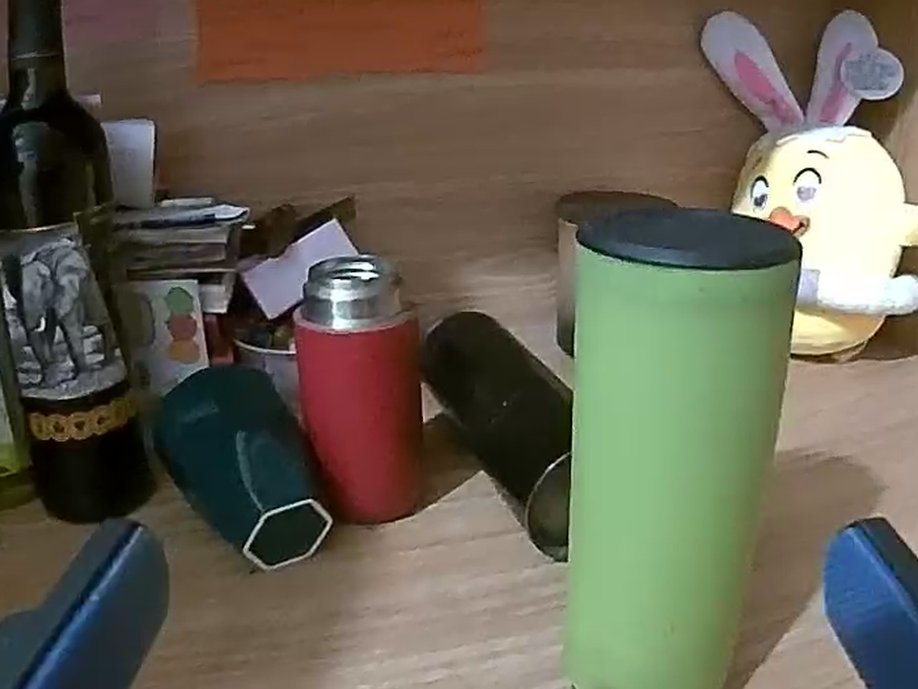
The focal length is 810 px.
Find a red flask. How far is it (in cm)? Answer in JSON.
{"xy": [362, 391], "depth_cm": 37.1}
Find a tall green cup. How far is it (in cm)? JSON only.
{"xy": [676, 469], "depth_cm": 21.7}
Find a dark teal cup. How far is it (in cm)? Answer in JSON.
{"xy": [237, 476], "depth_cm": 34.8}
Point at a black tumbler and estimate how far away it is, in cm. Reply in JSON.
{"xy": [506, 417], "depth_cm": 39.6}
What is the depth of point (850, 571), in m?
0.102
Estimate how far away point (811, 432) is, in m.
0.487
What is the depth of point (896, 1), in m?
0.567
